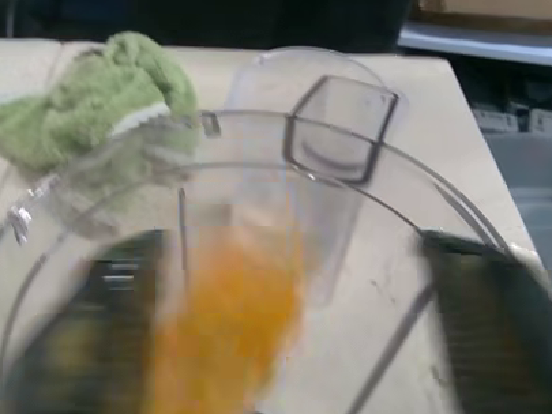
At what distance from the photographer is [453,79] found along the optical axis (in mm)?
519

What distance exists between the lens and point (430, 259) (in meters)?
0.099

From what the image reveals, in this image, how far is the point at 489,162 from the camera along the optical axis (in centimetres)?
43.6

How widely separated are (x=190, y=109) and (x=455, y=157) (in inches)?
8.35

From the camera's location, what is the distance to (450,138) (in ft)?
1.487

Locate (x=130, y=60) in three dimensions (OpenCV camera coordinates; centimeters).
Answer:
(-11.0, -11.1, 39.8)

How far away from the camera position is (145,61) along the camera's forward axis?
403mm

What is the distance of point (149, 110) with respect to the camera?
14.58 inches

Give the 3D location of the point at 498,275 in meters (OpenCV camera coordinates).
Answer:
(0.032, 0.010, 0.080)

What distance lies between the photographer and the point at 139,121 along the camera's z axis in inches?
14.35

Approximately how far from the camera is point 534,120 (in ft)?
4.059

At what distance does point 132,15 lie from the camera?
69.2cm

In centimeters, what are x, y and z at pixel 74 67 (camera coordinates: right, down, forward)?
(-15.4, -10.7, 40.1)
